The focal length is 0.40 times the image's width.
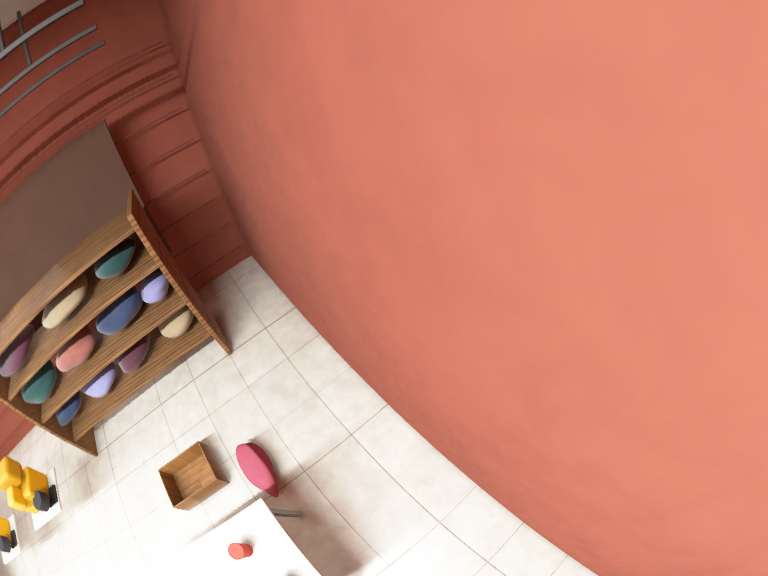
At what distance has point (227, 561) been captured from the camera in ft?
3.505

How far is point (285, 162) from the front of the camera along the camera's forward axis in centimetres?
124.0

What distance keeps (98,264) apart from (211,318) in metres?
1.440

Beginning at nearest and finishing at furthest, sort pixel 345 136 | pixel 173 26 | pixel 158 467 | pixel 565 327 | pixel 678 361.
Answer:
pixel 678 361
pixel 565 327
pixel 345 136
pixel 173 26
pixel 158 467

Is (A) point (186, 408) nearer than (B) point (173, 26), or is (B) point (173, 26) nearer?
(B) point (173, 26)

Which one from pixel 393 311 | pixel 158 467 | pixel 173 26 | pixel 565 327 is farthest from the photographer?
pixel 158 467

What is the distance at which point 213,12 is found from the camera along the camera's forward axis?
0.900 meters

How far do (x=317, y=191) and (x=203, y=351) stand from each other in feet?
8.860

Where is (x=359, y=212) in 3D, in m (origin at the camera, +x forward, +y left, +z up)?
(0.998, 0.082, 0.253)

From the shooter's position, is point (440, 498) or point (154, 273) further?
point (154, 273)

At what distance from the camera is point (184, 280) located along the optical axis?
2.565 meters

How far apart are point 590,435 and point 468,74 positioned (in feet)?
3.103

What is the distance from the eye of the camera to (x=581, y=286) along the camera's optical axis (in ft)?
1.629

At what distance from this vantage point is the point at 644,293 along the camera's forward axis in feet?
1.270

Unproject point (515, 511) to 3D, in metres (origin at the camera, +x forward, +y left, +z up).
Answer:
(1.604, -0.926, -1.574)

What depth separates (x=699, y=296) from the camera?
0.296 meters

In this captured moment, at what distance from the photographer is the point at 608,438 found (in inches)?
24.02

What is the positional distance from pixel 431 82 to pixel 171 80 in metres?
3.201

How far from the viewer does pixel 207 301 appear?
3.430 meters

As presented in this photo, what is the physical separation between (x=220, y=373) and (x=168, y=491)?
1.331 m

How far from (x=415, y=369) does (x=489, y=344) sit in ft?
2.147

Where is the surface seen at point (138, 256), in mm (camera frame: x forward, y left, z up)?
(2038, 2130, 273)

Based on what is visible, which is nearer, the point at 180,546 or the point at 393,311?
the point at 393,311
